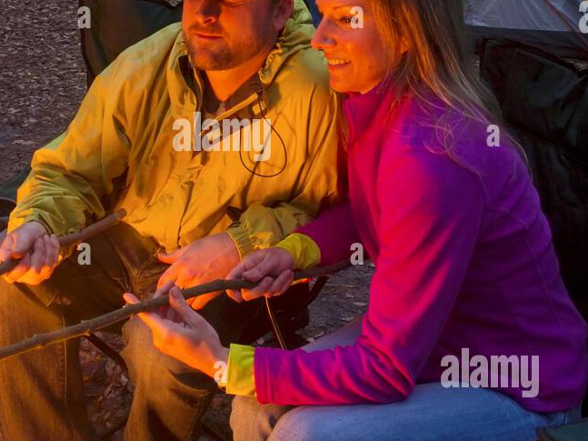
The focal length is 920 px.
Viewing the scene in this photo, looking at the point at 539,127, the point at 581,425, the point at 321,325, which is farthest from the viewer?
the point at 321,325

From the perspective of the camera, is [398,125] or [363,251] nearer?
[398,125]

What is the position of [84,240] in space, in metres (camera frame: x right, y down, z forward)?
(-0.57, 0.06, 2.49)

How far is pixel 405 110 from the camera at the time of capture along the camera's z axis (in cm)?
193

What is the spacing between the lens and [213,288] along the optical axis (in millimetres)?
2056

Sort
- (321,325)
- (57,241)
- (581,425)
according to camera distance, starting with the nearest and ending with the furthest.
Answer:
(581,425) < (57,241) < (321,325)

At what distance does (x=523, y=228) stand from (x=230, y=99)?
892 mm

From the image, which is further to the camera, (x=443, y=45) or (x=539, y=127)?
(x=539, y=127)

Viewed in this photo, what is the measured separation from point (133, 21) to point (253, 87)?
3.25 ft

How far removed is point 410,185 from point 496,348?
0.43 meters

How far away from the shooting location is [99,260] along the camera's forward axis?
2599mm

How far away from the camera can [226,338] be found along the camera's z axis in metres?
2.49

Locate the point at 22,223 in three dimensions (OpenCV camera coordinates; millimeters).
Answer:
(-696, 8, 2316)

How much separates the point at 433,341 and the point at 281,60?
0.93 m

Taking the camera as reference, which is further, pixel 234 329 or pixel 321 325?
pixel 321 325

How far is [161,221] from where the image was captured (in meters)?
2.57

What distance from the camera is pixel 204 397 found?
7.73 ft

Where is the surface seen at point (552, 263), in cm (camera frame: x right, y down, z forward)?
(56, 9, 206)

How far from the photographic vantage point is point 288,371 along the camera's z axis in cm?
192

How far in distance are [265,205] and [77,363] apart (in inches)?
27.1

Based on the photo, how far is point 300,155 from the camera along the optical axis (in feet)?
8.07

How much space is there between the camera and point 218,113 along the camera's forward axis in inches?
97.7

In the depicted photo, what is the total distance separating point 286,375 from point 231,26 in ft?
3.08
